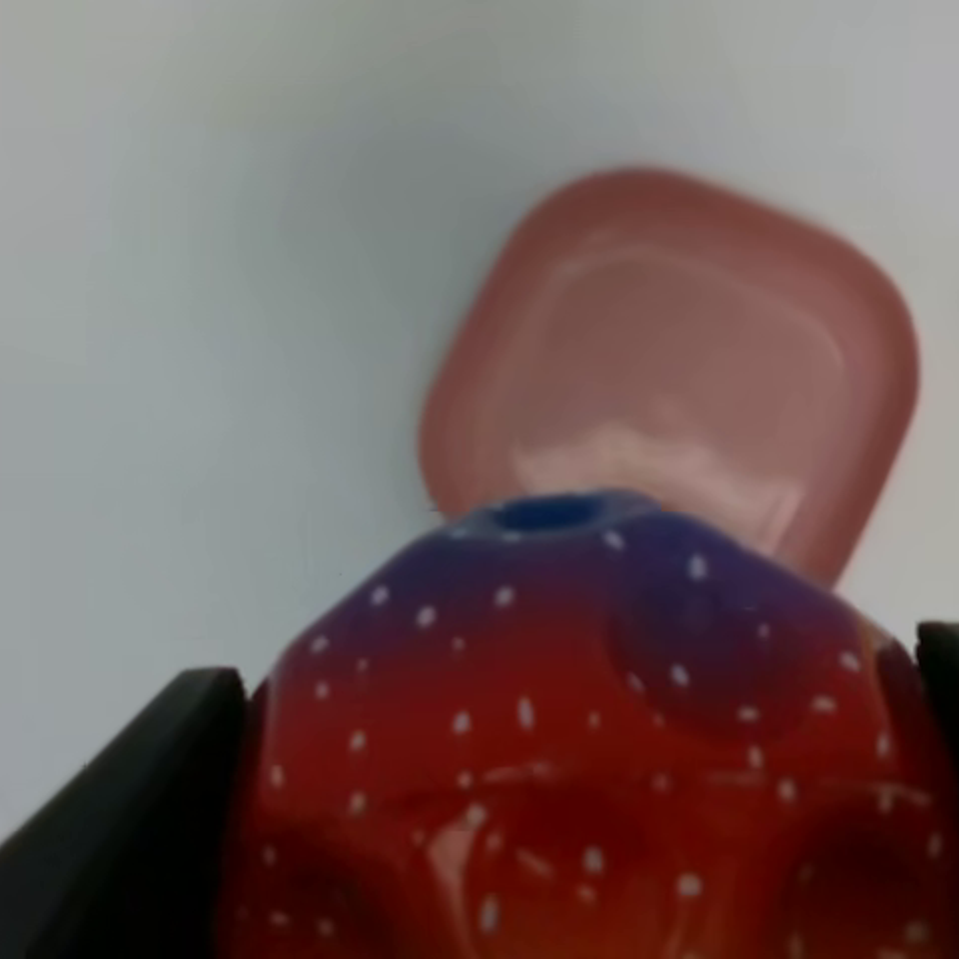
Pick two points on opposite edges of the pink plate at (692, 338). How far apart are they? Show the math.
Physical span ≈ 14.0 cm
Edges: (462, 325), (914, 409)
Span in the image = √((914 − 462)² + (409 − 325)²) = 460 px
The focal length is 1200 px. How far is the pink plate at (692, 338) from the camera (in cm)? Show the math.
Depth = focal length × physical span ÷ span in the image = 1200 × 14.0 ÷ 460 = 36.5 cm
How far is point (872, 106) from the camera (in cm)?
38.9
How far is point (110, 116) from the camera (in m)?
0.432
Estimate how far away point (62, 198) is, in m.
0.427
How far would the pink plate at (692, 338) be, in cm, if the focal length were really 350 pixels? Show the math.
Depth = focal length × physical span ÷ span in the image = 350 × 14.0 ÷ 460 = 10.7 cm
